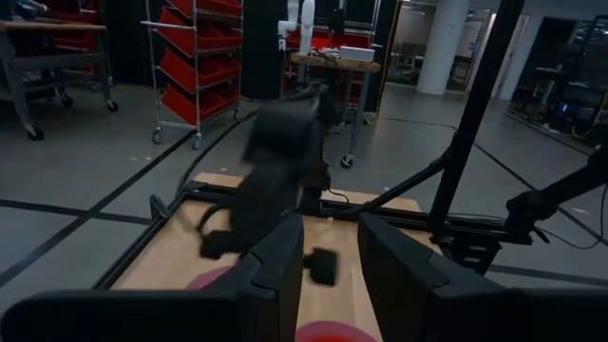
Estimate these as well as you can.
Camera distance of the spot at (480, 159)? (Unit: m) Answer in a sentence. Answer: The spot at (480, 159) appears at a camera distance of 3.639m.
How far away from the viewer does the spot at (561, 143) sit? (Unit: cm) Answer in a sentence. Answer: The range from the camera to the spot at (561, 143) is 460.0cm.
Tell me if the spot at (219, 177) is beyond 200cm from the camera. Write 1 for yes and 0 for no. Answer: 0
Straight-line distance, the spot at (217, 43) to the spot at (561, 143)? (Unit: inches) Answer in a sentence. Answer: From the spot at (217, 43) to the spot at (561, 143) it is 199.5in.
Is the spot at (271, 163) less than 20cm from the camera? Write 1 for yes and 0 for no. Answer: 0
